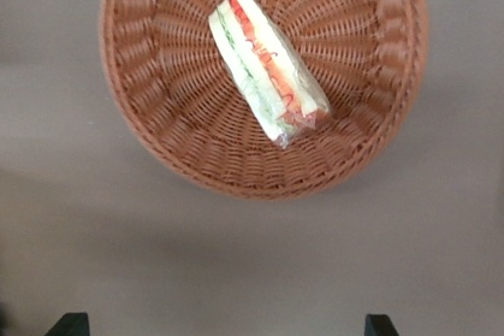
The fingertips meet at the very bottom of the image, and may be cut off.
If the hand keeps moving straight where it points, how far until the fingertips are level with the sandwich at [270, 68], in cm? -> roughly 24 cm
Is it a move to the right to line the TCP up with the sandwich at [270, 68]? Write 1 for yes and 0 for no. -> 1
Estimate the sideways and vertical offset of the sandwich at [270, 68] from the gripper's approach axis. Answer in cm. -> right: 2 cm and up: 10 cm
